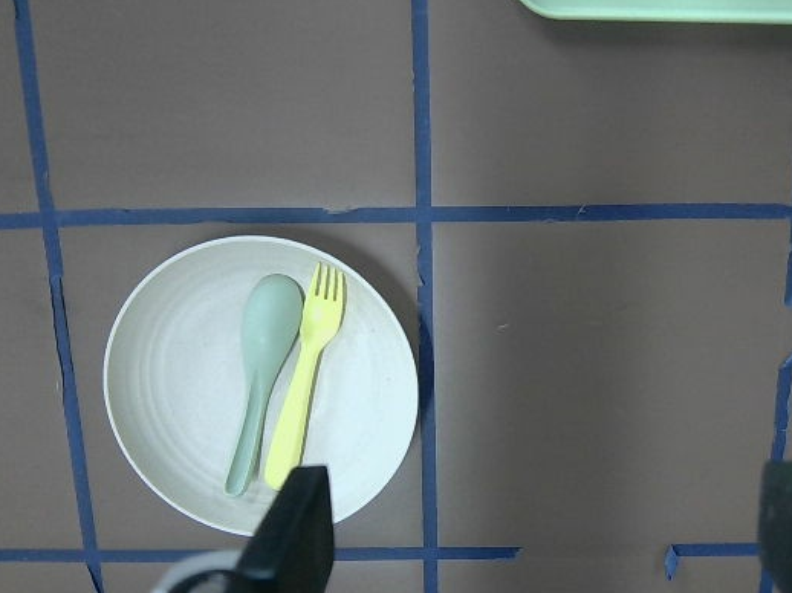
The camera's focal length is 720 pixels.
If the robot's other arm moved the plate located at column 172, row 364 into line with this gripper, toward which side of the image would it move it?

right

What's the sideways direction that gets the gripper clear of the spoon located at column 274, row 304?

right

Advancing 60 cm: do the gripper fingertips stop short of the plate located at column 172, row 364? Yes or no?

no

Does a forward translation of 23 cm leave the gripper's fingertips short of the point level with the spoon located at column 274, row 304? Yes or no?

yes

